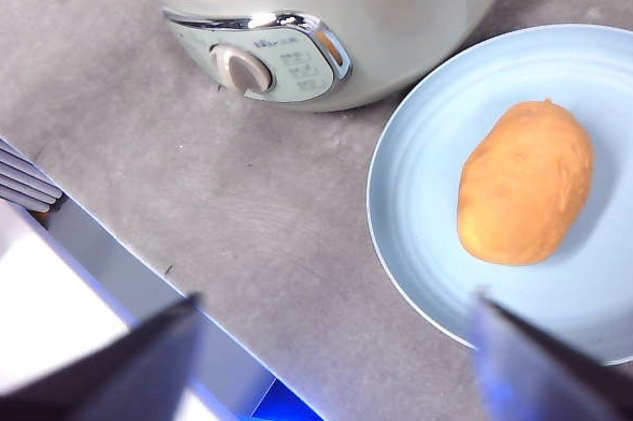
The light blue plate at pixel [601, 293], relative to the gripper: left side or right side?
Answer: Looks like right.
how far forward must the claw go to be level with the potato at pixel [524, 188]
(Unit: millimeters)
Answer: About 107mm.
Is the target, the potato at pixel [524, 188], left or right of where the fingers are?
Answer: Right, no doubt.
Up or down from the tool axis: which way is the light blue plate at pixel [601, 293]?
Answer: It's down in the gripper's frame.
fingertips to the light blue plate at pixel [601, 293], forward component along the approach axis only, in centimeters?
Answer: Approx. 10.6cm.
